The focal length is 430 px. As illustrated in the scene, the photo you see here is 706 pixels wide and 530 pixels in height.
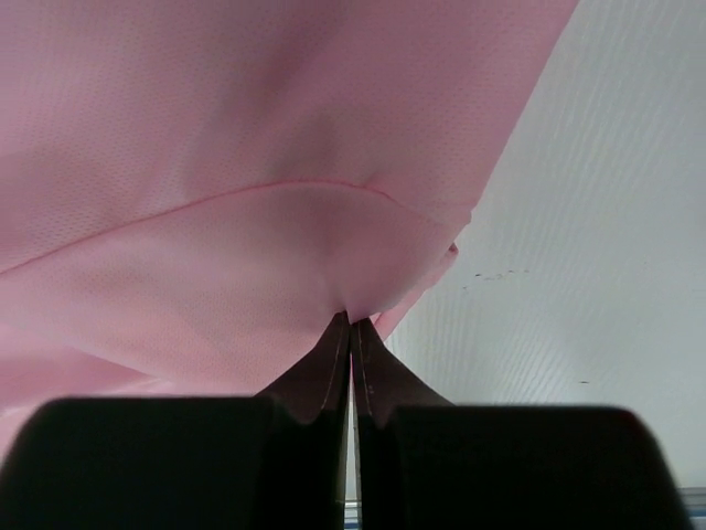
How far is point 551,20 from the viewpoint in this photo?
0.341 feet

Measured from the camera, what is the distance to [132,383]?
198 mm

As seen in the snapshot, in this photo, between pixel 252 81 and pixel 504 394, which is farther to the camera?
pixel 504 394

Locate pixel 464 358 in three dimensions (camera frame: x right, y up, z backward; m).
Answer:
(0.054, -0.042, -0.208)

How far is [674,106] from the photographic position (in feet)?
0.394

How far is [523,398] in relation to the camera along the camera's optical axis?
0.780ft

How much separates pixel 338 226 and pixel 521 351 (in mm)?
119

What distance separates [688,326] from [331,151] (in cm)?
18.2

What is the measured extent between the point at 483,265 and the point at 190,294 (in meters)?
0.109

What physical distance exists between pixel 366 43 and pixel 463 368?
0.159 metres

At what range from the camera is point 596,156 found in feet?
0.429

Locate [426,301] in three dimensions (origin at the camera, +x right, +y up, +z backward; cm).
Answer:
(3.0, -1.3, -17.8)

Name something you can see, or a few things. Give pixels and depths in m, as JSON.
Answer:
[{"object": "cloth", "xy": [221, 221], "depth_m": 0.138}]

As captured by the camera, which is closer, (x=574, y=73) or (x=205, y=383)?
(x=574, y=73)

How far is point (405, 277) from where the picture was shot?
14.7 cm

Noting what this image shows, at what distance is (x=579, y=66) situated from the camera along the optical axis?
0.112 metres

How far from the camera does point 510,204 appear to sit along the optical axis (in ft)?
0.471

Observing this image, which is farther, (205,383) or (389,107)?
(205,383)
